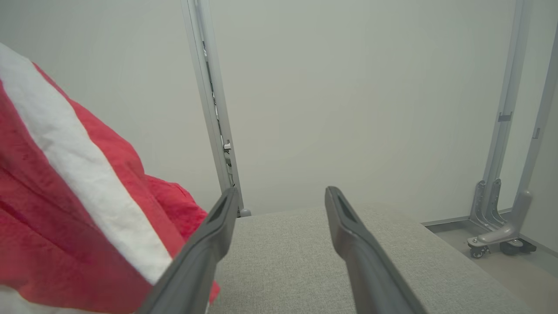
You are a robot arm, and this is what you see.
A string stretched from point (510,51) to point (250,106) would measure 89.5 cm.
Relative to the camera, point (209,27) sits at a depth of 60.8 cm.
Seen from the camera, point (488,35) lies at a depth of 66.1 cm.
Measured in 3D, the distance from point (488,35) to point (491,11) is 7.3 cm.
